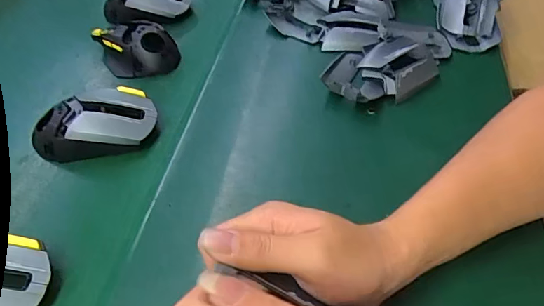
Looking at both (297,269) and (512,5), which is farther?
(512,5)

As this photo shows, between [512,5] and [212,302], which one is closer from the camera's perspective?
[212,302]

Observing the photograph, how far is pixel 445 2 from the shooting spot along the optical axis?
51.7 centimetres

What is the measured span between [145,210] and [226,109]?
124 mm

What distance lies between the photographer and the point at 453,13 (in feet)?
1.642

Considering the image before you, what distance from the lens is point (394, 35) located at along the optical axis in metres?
0.474

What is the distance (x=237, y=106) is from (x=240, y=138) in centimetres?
4.0

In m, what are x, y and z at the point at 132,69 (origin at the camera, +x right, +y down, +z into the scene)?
(-0.150, -0.091, 0.482)

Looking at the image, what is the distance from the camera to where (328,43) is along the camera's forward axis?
486 mm

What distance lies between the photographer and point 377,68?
430mm

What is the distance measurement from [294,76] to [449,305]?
0.261 metres

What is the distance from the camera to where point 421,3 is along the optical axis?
531mm

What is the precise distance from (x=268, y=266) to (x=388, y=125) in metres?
0.237

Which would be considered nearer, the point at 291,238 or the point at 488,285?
the point at 291,238

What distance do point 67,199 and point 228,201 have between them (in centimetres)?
14.0

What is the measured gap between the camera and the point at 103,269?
1.086 feet

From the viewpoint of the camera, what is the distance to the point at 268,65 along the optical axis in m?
0.471

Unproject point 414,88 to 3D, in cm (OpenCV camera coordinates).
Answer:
(13.7, -6.2, 42.8)

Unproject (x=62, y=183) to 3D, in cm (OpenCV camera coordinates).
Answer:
(-18.4, 2.7, 39.0)

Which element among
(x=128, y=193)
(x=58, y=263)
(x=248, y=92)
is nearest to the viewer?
(x=58, y=263)

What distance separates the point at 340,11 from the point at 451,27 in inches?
4.87

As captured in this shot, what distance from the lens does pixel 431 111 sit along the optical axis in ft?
1.417

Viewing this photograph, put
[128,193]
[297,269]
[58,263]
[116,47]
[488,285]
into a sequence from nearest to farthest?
1. [297,269]
2. [488,285]
3. [58,263]
4. [128,193]
5. [116,47]
